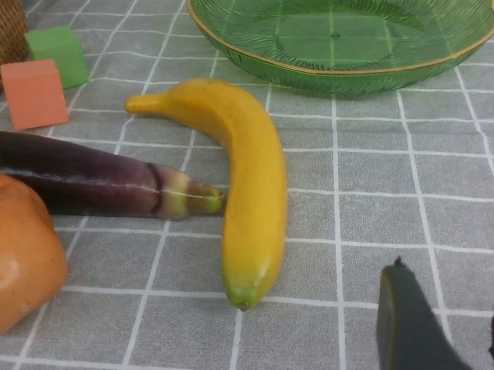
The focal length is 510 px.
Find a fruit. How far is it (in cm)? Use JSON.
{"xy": [88, 182], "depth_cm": 27.9}
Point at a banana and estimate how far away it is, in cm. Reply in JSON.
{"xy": [206, 103], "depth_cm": 32.8}
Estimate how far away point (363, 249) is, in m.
0.28
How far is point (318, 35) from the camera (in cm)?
45.1
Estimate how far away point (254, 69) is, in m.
0.38
